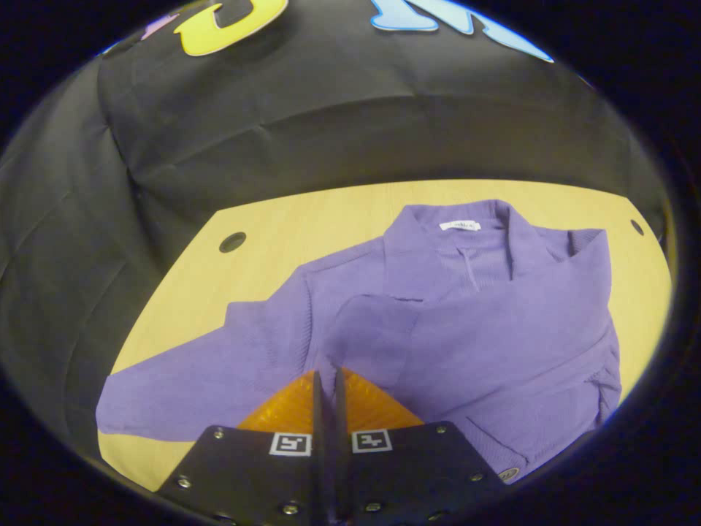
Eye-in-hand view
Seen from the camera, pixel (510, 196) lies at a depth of 36.1 cm.
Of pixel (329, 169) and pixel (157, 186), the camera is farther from pixel (157, 186).
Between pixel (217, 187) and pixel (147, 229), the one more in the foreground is pixel (217, 187).
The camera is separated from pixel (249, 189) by 53.2 cm.
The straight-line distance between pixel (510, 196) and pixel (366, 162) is 28.3 cm.
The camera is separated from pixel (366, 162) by 43.1 cm.
